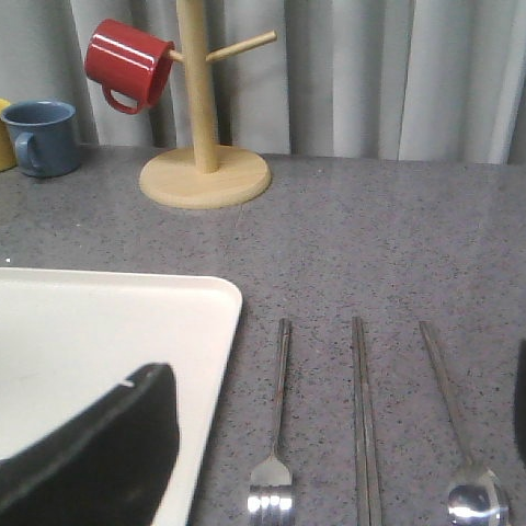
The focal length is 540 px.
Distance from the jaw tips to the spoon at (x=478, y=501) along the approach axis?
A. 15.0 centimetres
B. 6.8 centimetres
A
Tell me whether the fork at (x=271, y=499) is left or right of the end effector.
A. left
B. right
A
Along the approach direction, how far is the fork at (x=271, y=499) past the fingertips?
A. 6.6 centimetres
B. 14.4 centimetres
B
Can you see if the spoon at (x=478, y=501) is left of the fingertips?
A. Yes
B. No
B
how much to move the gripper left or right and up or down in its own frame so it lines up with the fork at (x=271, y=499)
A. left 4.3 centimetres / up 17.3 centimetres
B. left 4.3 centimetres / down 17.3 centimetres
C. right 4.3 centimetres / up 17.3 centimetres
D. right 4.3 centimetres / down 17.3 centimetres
B
